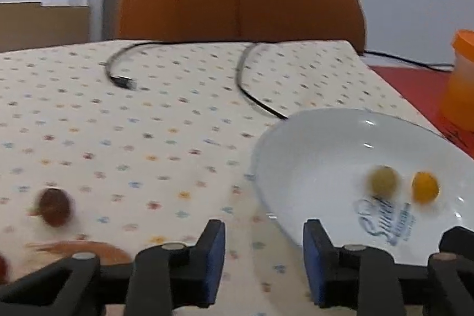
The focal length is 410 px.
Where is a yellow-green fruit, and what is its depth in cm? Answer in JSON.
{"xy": [382, 181], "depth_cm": 31.9}
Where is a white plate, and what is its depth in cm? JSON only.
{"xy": [314, 145], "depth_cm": 34.0}
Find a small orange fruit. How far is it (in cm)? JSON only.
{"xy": [426, 186], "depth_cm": 31.7}
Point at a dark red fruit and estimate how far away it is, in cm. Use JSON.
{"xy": [54, 207], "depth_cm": 24.0}
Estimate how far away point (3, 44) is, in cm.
138.4
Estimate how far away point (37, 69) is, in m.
0.417
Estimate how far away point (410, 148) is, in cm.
35.8
